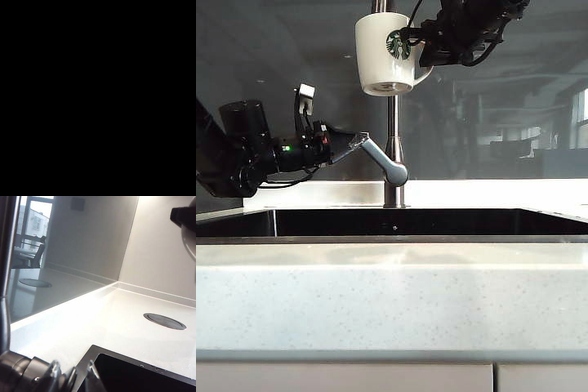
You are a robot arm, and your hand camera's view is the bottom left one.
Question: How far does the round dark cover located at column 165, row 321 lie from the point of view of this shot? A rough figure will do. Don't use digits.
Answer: Seventy-six centimetres

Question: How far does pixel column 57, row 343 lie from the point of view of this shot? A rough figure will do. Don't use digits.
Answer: Forty centimetres

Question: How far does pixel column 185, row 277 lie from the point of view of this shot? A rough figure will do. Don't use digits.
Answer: One hundred twenty-five centimetres

